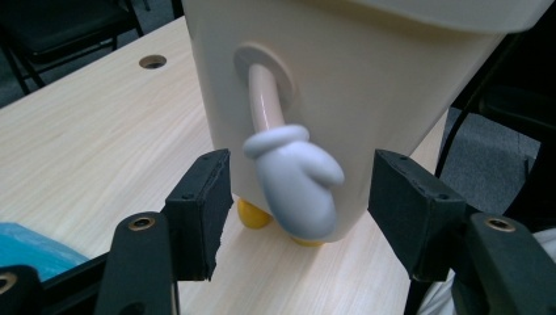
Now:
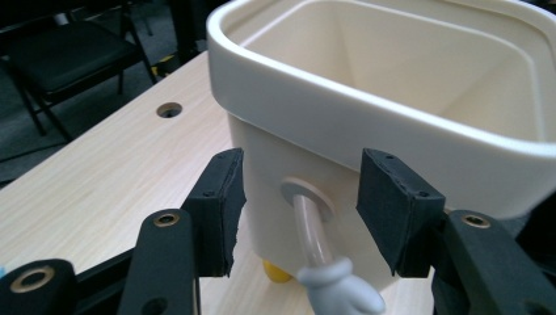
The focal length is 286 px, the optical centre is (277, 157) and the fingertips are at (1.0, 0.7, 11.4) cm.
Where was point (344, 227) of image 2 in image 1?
[307, 111]
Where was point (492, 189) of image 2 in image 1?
out of view
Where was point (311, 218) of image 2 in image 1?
[264, 86]
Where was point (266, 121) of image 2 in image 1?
out of view
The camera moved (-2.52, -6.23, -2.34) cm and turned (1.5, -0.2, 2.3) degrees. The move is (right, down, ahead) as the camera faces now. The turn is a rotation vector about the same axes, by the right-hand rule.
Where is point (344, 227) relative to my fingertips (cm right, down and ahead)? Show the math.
In image 1: (307, 111)
Lens distortion: small
With the camera's turn undone = (307, 111) rotated by (-1.5, 0.2, -2.3) degrees = (306, 117)
Parallax in y = 117 - 227 = -110 px
Pixels from centre = 117 - 157 = -40 px
Depth = (focal length * move down - pixels from centre * move ahead) / parallax = (286 * (-6.23) - (-40) * (-2.34)) / (-110) = (-1781.78 - 93.6) / (-110) = -1875.38 / (-110) = 17.0 cm
Right of the camera = (x - centre x) * depth / focal length = (344 - 277) * 17.0 / 286 = 4.0 cm
Down from the camera = (y - centre y) * depth / focal length = (227 - 157) * 17.0 / 286 = 4.2 cm
Offset = (right, down, depth) - fingertips = (4.0, 4.2, 17.0) - (1.0, 0.7, 11.4) = (3.0, 3.5, 5.6) cm
Would the fingertips close on that exact spot? no
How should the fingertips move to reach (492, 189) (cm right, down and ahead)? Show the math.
In image 1: out of view, so can't triangulate
Depth by eye ≈ 10.2 cm
Right of the camera = (x - centre x) * depth / focal length = (492 - 277) * 10.2 / 286 = 7.7 cm
Down from the camera = (y - centre y) * depth / focal length = (189 - 157) * 10.2 / 286 = 1.1 cm
Offset = (right, down, depth) - fingertips = (7.7, 1.1, 10.2) - (1.0, 0.7, 11.4) = (6.7, 0.4, -1.2) cm
Would the fingertips close on that exact spot? no
